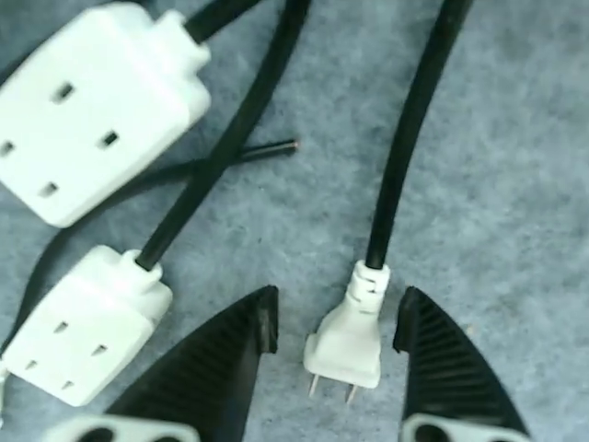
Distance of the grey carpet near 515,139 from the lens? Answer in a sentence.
In this image, the depth of the grey carpet near 515,139 is roughly 10.5cm.
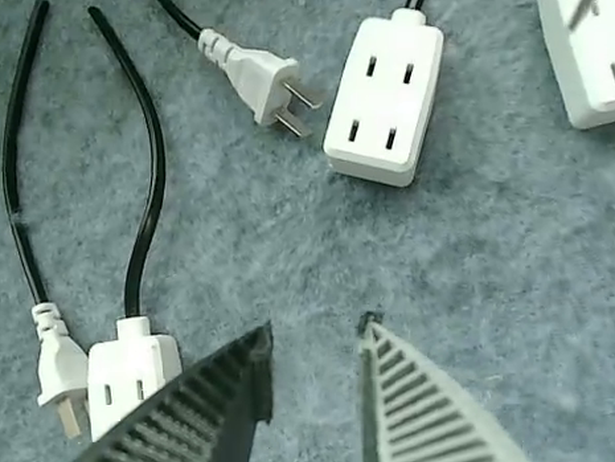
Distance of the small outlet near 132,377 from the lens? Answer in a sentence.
In this image, the depth of the small outlet near 132,377 is roughly 20.0cm.
